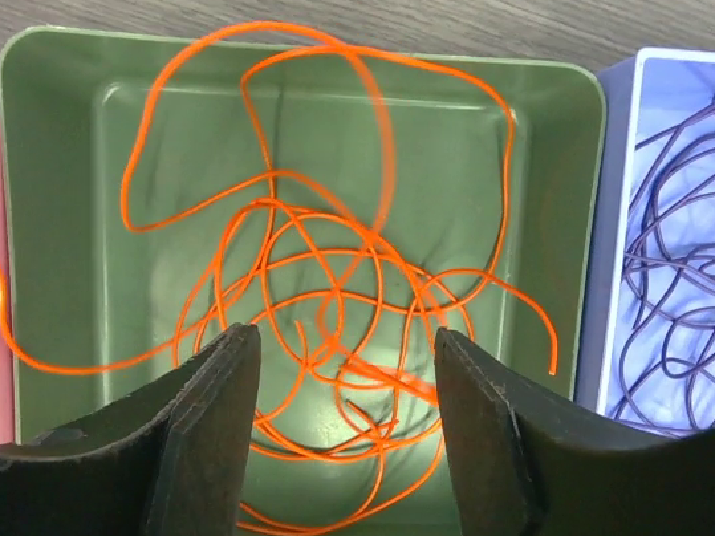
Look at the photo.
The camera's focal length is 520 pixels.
Q1. In this picture, how far from the camera is the surface at <100, 287>?
A: 35.6 cm
B: 58.4 cm
C: 21.7 cm
A1. C

Q2. More than 50 cm between the camera and the surface at <297, 312>?
A: Yes
B: No
A2. B

Q3. How far from the camera would you say the surface at <275, 263> is?
A: 21.8 cm
B: 55.0 cm
C: 87.4 cm
D: 34.7 cm
A3. A

